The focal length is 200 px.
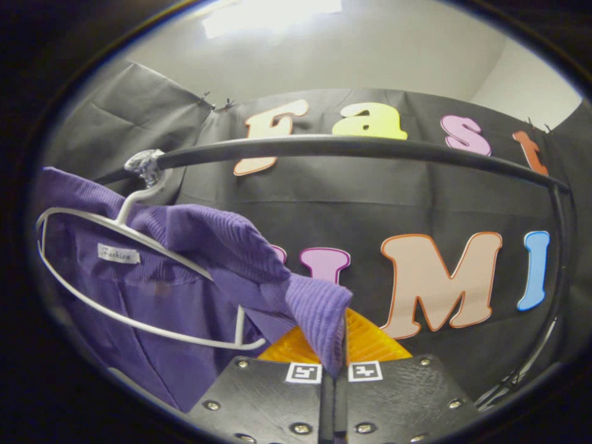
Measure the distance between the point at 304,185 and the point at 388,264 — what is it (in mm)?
315

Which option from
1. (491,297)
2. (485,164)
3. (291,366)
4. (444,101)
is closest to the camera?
(291,366)

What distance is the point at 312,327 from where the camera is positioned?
8.8 cm

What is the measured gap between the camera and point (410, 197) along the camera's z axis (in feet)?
1.390

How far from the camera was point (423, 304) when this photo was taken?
1.123 feet

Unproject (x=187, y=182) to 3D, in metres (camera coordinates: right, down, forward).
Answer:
(-0.355, -0.142, 0.556)

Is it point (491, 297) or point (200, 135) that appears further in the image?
point (200, 135)

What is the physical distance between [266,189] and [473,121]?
0.860 m

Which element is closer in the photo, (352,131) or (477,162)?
(477,162)

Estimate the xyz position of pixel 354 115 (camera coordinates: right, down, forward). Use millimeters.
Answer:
(185, -428, 575)

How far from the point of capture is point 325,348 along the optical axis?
0.074m

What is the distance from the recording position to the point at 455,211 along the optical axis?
0.373m

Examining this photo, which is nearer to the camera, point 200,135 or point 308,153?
point 308,153

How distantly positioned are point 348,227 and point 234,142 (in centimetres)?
36.5

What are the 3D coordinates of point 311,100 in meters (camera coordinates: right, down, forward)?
(0.033, -0.554, 0.660)

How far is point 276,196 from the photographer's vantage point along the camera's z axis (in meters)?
0.546

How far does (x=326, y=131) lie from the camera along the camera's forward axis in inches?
22.68

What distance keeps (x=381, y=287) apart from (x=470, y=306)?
25.3cm

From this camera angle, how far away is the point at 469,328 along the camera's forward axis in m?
0.283

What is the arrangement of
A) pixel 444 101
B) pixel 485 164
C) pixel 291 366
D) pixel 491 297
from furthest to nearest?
pixel 444 101, pixel 491 297, pixel 485 164, pixel 291 366

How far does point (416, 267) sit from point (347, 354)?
380 millimetres

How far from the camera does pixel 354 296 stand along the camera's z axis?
0.406 m

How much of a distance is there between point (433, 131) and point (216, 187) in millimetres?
744
